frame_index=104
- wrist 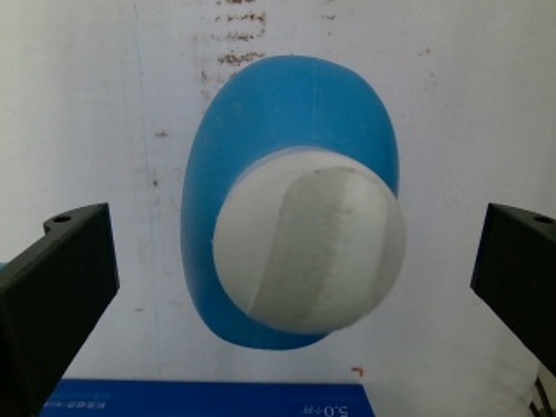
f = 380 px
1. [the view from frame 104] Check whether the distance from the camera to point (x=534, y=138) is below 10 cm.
No
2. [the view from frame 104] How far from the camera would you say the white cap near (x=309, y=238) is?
5.7 cm
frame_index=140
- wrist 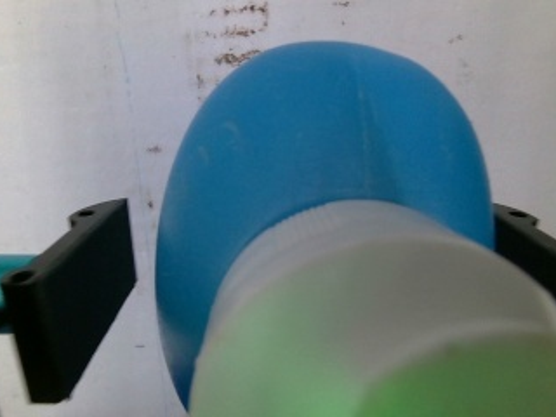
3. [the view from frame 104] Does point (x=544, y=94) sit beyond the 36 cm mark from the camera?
No
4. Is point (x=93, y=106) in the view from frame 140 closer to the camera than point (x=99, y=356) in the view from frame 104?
Yes
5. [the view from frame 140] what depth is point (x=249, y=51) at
20.2 cm
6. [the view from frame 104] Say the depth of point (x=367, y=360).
29.3 cm
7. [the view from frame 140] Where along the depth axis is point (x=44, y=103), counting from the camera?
20.1 cm
